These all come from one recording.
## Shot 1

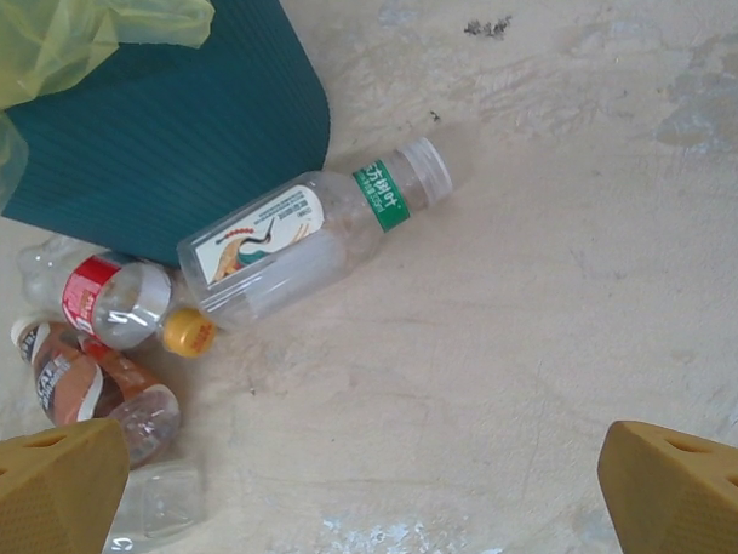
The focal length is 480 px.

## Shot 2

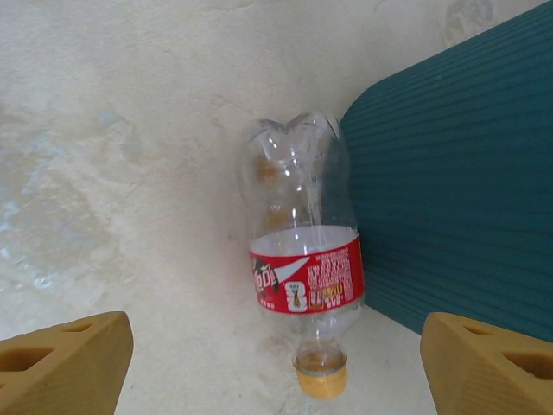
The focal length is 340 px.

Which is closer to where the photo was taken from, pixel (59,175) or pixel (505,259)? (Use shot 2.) pixel (505,259)
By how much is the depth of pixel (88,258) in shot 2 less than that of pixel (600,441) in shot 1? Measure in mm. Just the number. 70
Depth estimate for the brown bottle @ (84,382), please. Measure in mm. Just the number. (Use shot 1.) 283
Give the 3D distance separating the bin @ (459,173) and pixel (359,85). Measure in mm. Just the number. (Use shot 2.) 133
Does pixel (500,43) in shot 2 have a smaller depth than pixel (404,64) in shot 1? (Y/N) Y
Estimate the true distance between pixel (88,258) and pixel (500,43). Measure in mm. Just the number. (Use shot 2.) 221
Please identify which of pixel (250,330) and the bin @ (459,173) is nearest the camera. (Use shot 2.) bin @ (459,173)
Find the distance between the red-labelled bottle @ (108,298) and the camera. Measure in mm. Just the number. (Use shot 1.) 297
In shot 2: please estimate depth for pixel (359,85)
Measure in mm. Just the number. 247
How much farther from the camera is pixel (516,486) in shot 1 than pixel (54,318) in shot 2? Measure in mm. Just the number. 82
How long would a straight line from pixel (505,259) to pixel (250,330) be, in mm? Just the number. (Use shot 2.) 150
